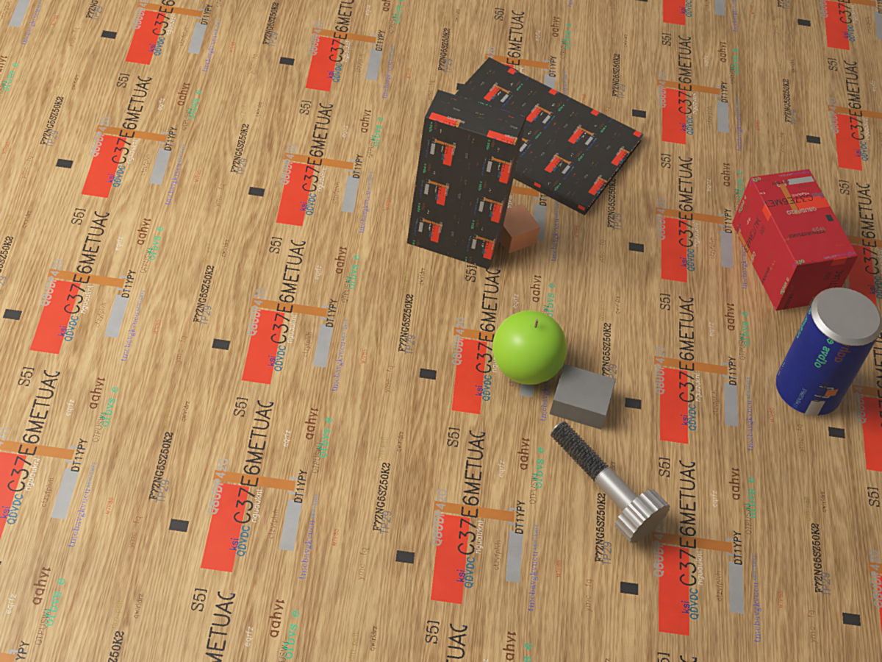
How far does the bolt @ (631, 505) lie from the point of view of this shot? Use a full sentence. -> The bolt @ (631, 505) appears at a camera distance of 1.30 meters.
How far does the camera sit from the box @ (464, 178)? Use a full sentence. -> Looking through the camera, the box @ (464, 178) is about 1.42 meters away.
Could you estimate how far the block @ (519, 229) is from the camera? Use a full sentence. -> The estimated depth of the block @ (519, 229) from the camera is 1.51 meters.
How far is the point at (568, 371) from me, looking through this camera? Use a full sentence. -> The point at (568, 371) is at a depth of 1.41 meters.
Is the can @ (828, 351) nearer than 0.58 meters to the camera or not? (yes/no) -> No
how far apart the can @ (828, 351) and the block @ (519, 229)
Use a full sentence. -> The estimated distance from the block @ (519, 229) to the can @ (828, 351) is 0.33 meters.
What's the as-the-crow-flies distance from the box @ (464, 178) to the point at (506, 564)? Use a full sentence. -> The point at (506, 564) lies at a distance from the box @ (464, 178) of about 0.37 meters.
